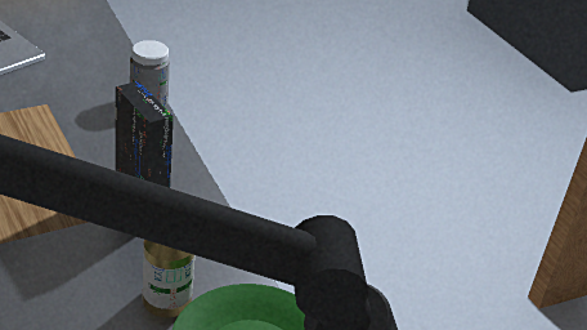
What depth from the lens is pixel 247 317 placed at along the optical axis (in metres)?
1.084

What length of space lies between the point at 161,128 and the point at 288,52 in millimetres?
1874

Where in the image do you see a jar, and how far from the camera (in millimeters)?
[151, 68], 1364 millimeters

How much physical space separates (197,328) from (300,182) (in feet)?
4.456

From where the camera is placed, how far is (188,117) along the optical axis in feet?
8.460

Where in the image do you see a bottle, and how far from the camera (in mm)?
(166, 280), 1036 mm

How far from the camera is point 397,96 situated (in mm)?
2809

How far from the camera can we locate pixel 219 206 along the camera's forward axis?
0.625m

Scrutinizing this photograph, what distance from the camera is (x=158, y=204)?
23.89 inches

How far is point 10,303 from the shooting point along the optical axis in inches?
41.68

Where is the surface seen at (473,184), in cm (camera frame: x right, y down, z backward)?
(49.4, 5.4, -247.8)

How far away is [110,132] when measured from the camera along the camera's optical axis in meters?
1.364

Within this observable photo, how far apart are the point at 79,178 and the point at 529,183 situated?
208.1cm

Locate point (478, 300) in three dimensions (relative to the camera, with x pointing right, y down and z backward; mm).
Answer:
(430, 317, -2116)

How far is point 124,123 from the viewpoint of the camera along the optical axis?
116.9cm
